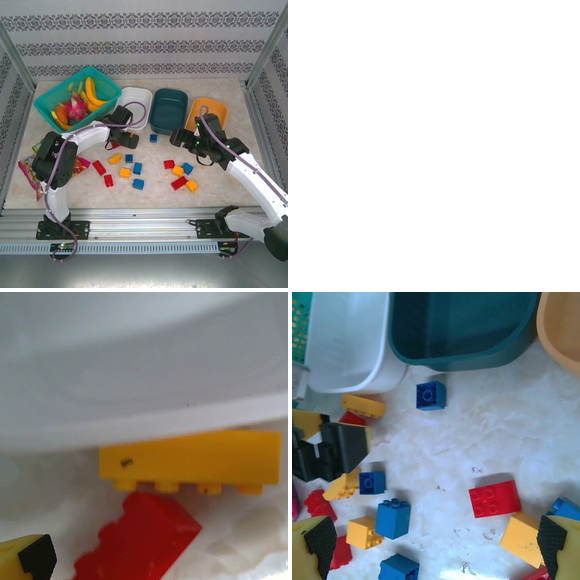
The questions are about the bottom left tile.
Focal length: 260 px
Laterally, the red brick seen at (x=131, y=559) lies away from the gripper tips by 0.019 metres to the left.
